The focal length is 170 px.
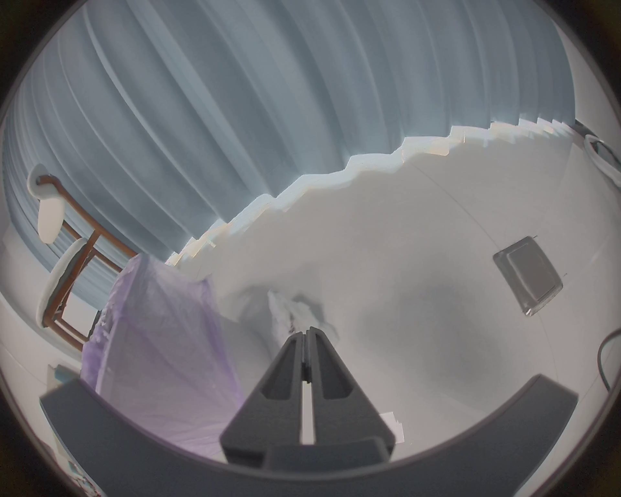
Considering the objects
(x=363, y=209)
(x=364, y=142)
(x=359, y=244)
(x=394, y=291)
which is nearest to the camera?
(x=394, y=291)

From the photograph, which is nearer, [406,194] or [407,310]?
[407,310]

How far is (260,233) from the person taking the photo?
518 millimetres

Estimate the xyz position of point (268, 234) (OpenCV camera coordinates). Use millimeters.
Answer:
(-122, -41, 493)

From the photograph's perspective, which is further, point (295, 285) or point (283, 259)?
point (283, 259)

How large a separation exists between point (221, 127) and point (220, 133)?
4.1 cm

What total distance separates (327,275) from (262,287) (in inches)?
6.25

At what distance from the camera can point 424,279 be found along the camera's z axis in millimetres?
229

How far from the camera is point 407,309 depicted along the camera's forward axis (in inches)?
8.50

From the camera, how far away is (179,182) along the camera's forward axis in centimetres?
51.4

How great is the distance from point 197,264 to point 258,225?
1.017 ft

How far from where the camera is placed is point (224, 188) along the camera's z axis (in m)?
0.54

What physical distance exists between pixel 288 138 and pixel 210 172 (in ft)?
0.94

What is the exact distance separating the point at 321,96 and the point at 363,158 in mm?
237

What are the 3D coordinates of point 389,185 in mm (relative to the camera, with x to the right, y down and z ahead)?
(212, -164, 399)

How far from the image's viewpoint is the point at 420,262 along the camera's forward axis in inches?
9.79

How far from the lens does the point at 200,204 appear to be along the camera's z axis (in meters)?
0.60

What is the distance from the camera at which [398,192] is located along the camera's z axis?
37.0 centimetres

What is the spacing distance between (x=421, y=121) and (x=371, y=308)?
0.59 m

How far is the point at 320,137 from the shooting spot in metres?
0.42

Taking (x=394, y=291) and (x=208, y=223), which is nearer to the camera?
(x=394, y=291)

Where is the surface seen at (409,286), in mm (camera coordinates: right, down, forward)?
(158, 60, 235)

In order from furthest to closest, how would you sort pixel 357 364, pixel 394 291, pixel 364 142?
pixel 364 142 > pixel 394 291 > pixel 357 364
